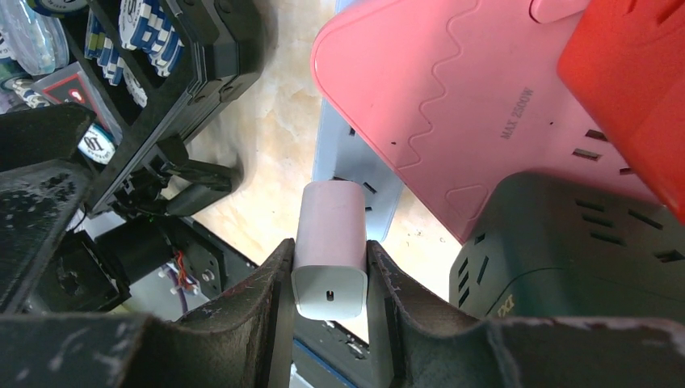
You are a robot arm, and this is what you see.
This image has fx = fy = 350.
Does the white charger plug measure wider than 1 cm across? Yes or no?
Yes.

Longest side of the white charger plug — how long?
close to 5.4 cm

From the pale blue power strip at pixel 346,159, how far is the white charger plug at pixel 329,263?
Roughly 5.9 cm in a straight line.

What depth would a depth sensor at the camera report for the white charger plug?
That's 11.6 cm.

